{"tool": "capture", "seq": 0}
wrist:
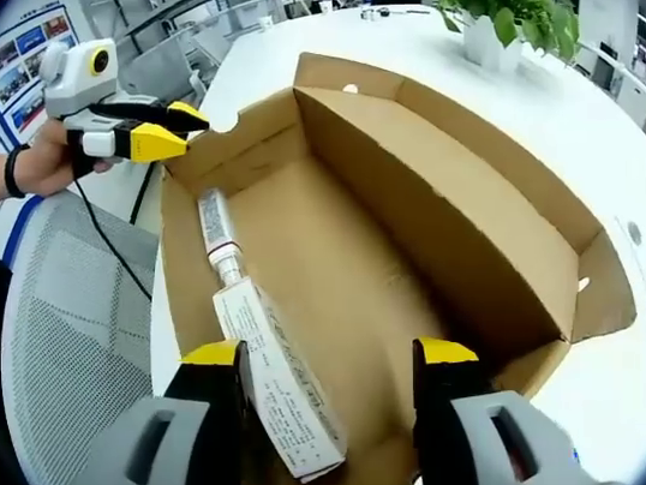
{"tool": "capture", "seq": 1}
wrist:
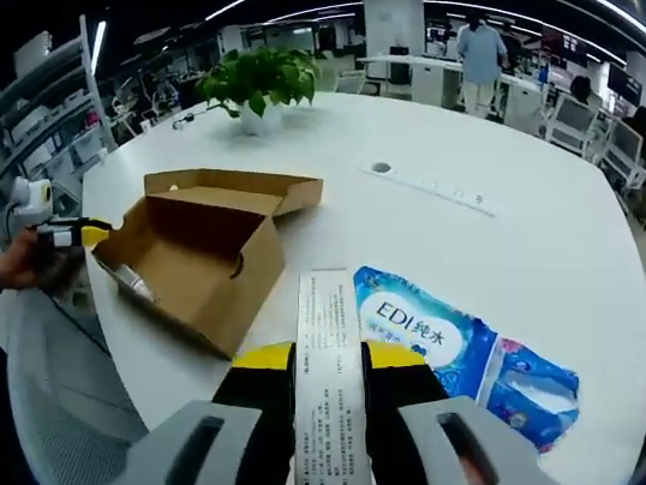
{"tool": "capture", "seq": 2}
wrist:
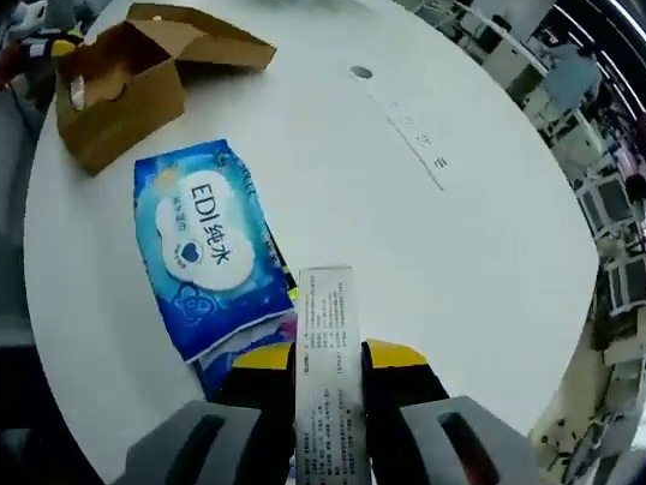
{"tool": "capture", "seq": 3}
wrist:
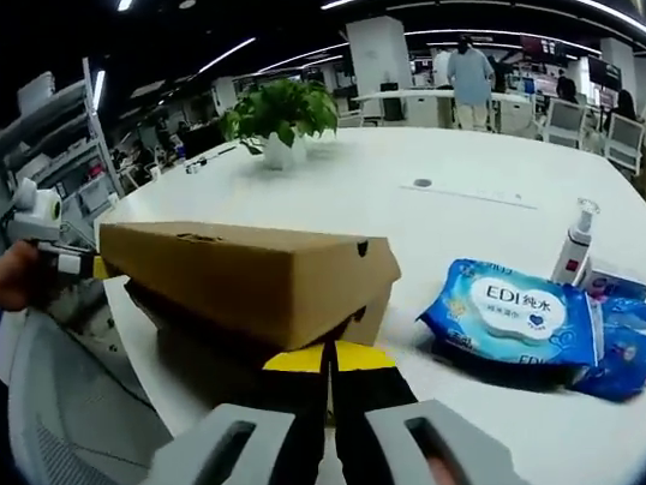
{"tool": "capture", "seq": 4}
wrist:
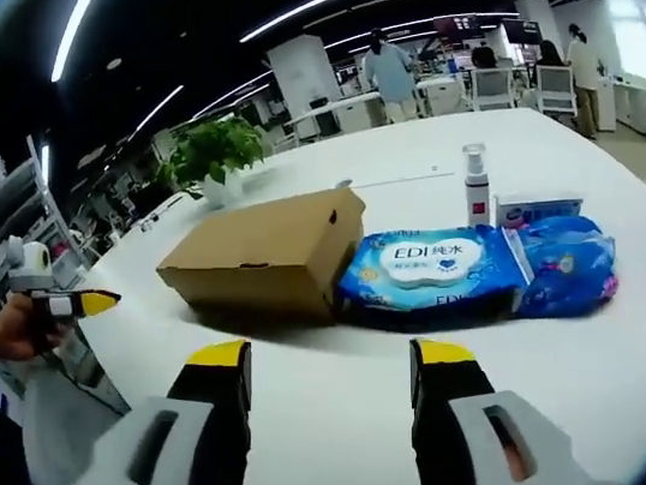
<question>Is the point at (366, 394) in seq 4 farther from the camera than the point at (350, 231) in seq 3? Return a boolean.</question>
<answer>False</answer>
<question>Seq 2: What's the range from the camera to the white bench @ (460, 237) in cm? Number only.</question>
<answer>29.5</answer>
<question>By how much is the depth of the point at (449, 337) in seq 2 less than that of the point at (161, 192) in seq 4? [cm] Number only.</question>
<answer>229.5</answer>
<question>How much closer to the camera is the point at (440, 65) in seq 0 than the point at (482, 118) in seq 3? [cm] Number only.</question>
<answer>165.8</answer>
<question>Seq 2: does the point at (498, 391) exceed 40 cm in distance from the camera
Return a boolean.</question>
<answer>False</answer>
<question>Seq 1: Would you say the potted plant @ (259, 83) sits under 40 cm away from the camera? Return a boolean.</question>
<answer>False</answer>
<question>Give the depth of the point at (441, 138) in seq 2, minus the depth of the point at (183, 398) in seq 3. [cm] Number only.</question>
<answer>14.0</answer>
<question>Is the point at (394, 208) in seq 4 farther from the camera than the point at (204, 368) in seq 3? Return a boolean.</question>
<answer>True</answer>
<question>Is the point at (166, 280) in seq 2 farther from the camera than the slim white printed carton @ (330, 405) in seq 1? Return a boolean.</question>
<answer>True</answer>
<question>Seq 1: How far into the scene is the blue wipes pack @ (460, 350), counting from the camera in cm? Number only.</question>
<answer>20.0</answer>
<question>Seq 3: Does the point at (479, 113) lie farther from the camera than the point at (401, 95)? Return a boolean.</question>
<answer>False</answer>
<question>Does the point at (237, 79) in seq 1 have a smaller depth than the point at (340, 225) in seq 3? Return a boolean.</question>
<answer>False</answer>
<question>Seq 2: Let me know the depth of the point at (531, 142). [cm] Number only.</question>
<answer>47.3</answer>
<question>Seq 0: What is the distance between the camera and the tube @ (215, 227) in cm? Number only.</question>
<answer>22.2</answer>
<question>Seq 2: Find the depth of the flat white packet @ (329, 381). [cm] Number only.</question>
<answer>8.9</answer>
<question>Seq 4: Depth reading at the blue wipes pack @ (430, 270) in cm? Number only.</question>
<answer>23.0</answer>
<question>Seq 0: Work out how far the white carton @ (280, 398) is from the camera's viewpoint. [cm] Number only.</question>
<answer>9.9</answer>
